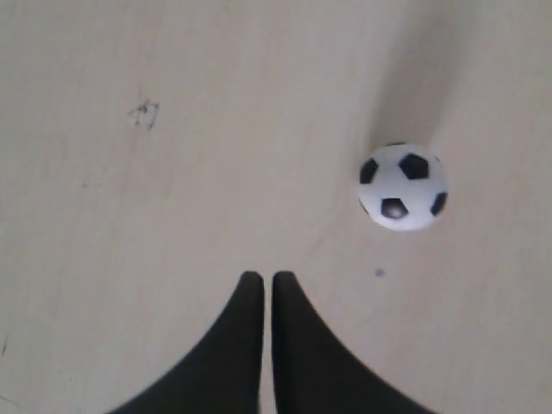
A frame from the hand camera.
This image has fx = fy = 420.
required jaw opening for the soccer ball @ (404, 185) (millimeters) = 33
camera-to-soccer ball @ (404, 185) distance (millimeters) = 159
